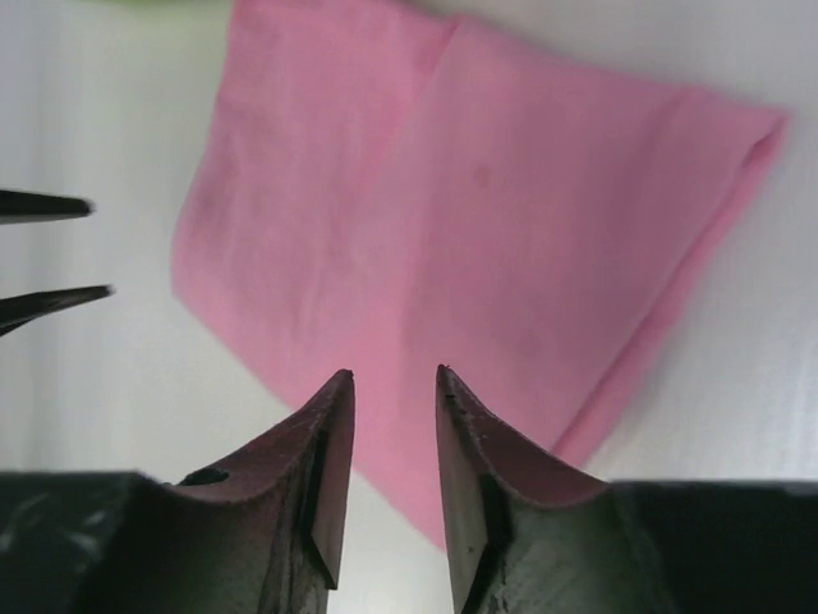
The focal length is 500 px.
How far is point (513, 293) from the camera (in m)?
0.221
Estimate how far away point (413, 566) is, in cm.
25.7
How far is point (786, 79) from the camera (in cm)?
17.0
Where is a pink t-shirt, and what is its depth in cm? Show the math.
Location: (473, 218)
Edges: (382, 494), (518, 40)
Size in pixels = √((518 − 382)² + (494 − 40)²) = 474 px
Real size ≈ 22.7 cm
Distance from the camera = focal length × real size / size in pixels = 500 × 22.7 / 474 = 23.9 cm
